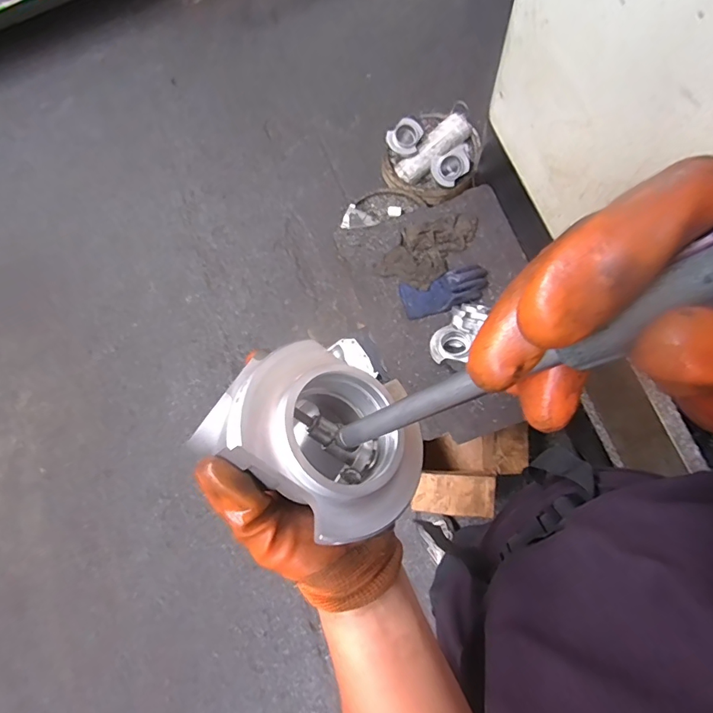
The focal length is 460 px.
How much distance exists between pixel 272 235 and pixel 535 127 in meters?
1.291

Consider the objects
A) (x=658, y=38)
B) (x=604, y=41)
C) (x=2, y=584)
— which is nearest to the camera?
(x=658, y=38)

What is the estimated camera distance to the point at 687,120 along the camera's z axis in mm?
617

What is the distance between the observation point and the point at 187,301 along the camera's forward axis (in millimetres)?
1968

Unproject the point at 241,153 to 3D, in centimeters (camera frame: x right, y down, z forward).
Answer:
(-55.6, -98.0, 221.8)

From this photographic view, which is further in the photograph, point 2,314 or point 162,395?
point 2,314

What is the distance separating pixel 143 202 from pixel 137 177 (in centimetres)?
16.1

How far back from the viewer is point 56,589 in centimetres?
168.3

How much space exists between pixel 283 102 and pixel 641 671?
2.599m

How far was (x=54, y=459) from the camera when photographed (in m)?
1.815

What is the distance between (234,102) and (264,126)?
0.807 feet

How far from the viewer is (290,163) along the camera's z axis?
218.6 centimetres

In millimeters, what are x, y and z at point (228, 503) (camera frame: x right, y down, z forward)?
(-71, 82, 254)

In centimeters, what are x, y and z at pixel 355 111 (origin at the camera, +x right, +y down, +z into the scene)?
(-0.4, -119.0, 223.2)

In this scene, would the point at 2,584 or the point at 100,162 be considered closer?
the point at 2,584

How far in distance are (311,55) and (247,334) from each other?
158.8 cm

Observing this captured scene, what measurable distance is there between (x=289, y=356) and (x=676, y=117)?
0.689m

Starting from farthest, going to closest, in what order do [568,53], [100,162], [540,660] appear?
[100,162] → [568,53] → [540,660]

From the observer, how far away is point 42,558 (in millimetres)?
1701

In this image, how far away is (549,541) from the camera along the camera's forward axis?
375 millimetres

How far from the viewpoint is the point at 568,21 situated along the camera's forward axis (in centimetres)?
77.2

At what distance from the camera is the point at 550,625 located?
32.2cm
